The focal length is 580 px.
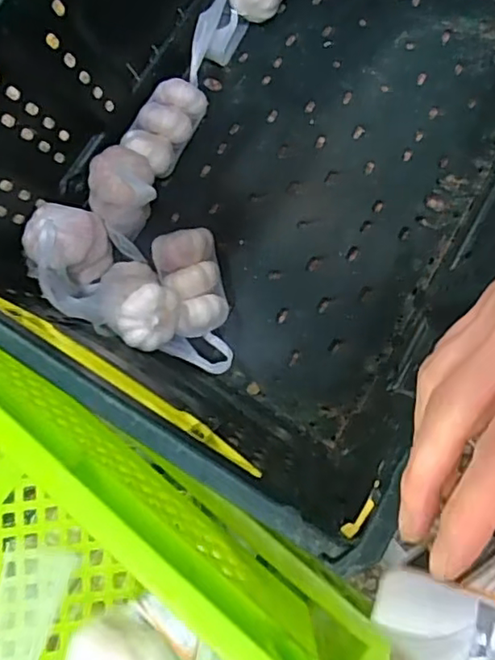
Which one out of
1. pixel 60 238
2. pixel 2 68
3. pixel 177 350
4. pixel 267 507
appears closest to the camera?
pixel 267 507

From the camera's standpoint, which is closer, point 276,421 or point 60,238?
point 60,238

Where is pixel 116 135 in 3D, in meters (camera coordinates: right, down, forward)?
(-0.139, -0.209, 0.598)

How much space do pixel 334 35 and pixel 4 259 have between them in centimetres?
43.1

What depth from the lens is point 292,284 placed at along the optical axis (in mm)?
629

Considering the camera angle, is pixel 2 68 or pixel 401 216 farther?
pixel 401 216

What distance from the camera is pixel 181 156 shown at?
2.083ft

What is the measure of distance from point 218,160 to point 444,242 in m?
0.271

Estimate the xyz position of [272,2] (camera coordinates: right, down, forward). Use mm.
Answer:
(26, -363, 580)

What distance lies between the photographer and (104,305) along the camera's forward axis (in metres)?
0.570

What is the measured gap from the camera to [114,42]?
510 millimetres

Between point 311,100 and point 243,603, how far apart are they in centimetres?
50.1

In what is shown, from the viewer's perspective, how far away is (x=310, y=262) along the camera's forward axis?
2.063 feet

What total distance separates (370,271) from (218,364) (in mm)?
189

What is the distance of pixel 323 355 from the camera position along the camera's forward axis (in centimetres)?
62.0

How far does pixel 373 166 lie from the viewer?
0.618 meters

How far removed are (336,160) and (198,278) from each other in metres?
0.205

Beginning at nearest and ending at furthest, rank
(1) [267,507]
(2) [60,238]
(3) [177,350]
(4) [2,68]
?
(1) [267,507]
(4) [2,68]
(2) [60,238]
(3) [177,350]

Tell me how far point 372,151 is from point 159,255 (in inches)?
10.35

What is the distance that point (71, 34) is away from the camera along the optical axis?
44.5 centimetres

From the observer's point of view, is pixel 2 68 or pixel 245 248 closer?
pixel 2 68

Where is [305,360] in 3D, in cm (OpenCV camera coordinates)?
(6.4, 2.7, 62.1)

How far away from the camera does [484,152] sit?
0.592 metres
